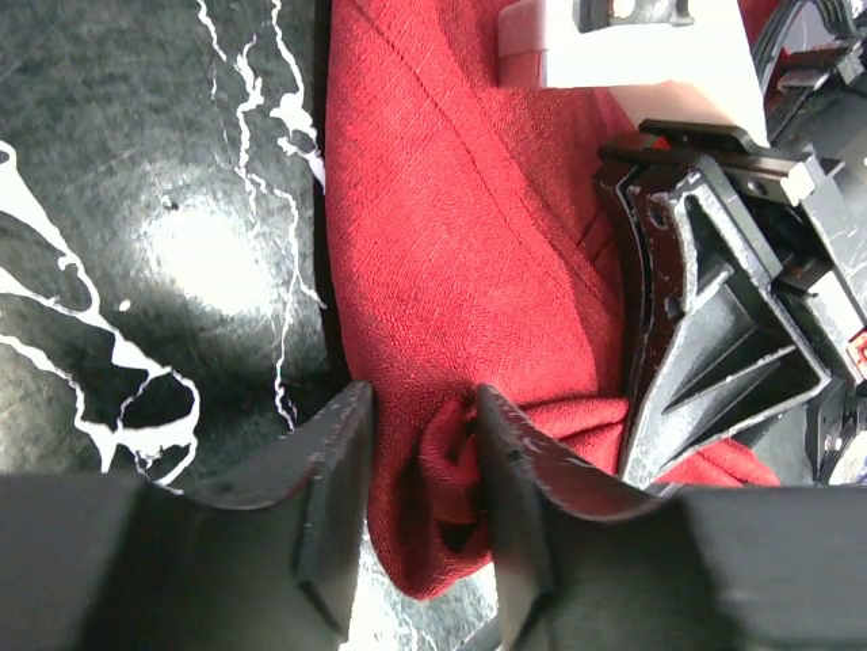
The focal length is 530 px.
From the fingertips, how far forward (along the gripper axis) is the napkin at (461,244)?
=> 0.04 meters
